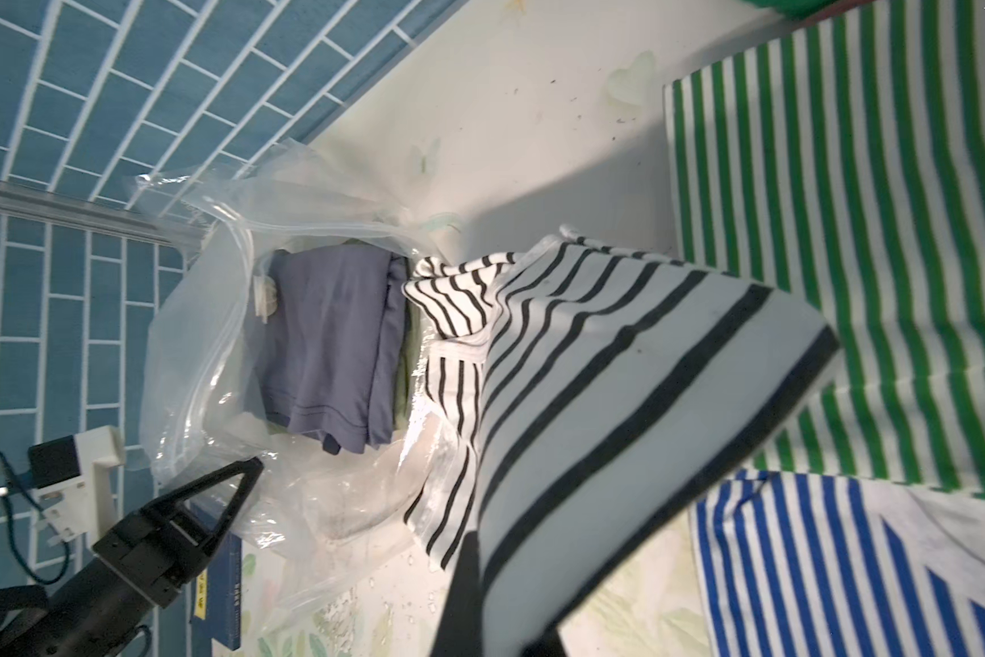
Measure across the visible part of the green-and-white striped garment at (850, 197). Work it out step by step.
Real size: about 20.4 cm
Edge pixels: (850, 12), (850, 474)
Size in pixels = 474 - 12 = 462 px
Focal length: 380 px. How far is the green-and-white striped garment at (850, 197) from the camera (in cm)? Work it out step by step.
Depth = focal length * real size / size in pixels = 380 * 20.4 / 462 = 16.8 cm
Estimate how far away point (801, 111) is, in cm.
19.7
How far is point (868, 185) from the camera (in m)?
0.179
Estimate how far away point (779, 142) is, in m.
0.202
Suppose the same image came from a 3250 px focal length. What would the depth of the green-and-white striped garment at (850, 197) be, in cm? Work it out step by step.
Depth = focal length * real size / size in pixels = 3250 * 20.4 / 462 = 143.5 cm
